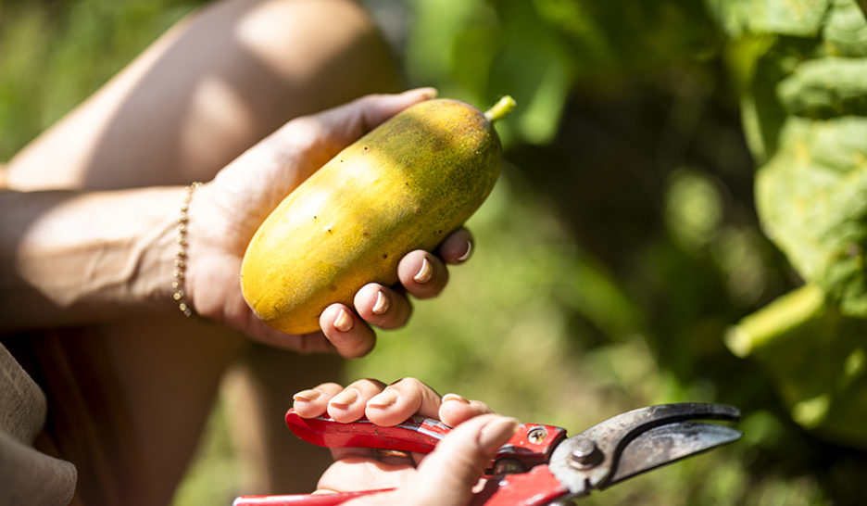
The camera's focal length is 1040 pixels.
**How long is the yellow cucumber located at (370, 211), measured along its longest visible side?**
Based on the photo, the length of the yellow cucumber located at (370, 211) is estimated at 13.9 cm.

**I want to know how far the pruning shears located at (537, 450) is from the camera.**
The pruning shears located at (537, 450) is at a depth of 39.1 cm.

**The yellow cucumber located at (370, 211) to the pruning shears located at (537, 450), how far?**
The vector from the yellow cucumber located at (370, 211) to the pruning shears located at (537, 450) has a length of 11.7 cm.

**How long is the pruning shears located at (537, 450) physically?**
Along its longest axis, the pruning shears located at (537, 450) measures 18.8 cm.

